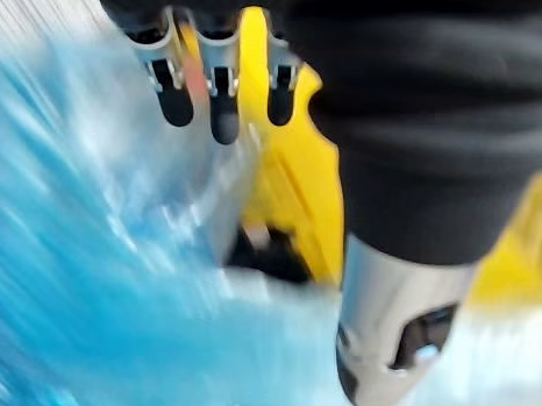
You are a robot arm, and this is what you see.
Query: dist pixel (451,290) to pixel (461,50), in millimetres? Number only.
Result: 45
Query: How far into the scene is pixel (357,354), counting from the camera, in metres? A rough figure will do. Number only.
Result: 0.09
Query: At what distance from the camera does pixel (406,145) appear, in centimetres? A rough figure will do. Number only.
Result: 5
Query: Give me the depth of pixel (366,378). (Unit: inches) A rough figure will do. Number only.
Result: 4
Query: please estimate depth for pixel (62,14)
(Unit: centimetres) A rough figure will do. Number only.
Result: 57
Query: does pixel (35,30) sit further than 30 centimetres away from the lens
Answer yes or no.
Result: Yes.
